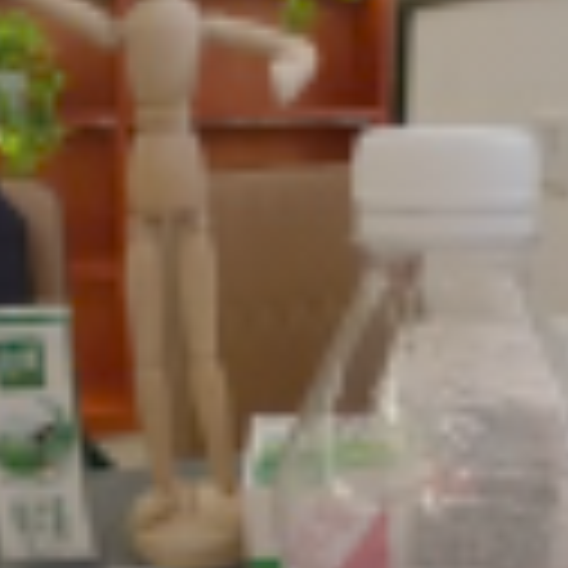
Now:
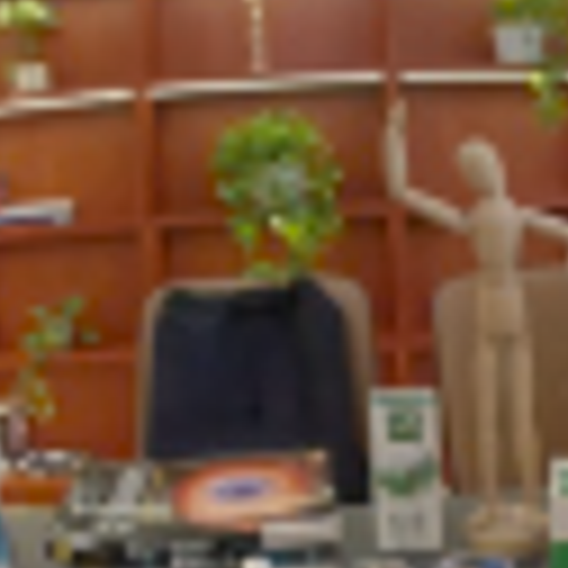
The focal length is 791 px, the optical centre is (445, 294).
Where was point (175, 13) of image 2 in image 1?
out of view
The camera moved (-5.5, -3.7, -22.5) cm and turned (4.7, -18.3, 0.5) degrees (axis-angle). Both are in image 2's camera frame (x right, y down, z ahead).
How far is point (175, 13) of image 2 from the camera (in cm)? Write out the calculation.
In image 1: out of view, so can't triangulate
Estimated depth ≈ 241.5 cm
